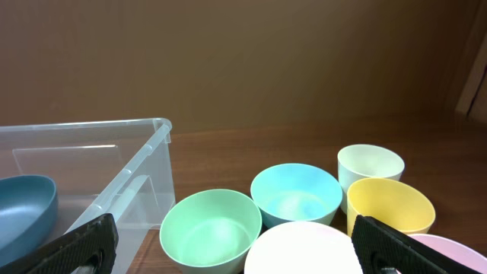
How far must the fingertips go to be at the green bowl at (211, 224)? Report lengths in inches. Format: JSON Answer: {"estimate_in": 10.4}
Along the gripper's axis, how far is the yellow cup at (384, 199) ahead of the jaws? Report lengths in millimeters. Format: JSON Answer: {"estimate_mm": 153}
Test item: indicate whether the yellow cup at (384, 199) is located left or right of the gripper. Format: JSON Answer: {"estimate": "right"}
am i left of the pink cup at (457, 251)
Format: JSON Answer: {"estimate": true}
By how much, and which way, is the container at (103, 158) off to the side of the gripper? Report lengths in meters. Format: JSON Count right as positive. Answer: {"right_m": -0.221}
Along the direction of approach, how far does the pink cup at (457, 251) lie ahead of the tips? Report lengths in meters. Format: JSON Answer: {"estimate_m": 0.068}
